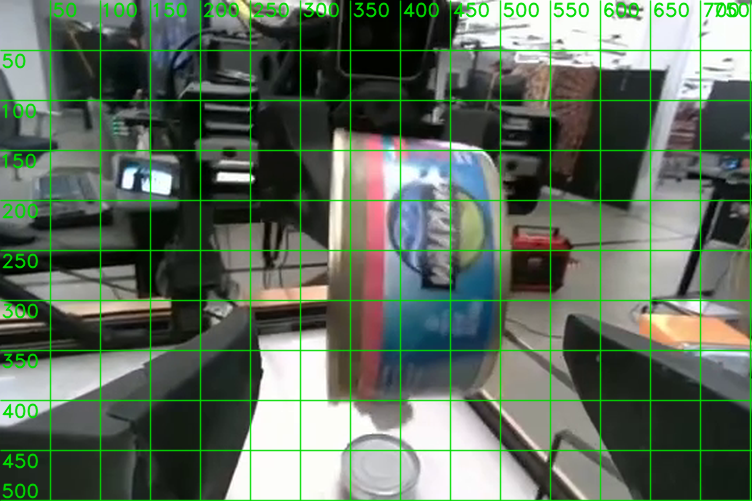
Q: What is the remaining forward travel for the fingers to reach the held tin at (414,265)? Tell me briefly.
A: Roughly 1.1 cm.
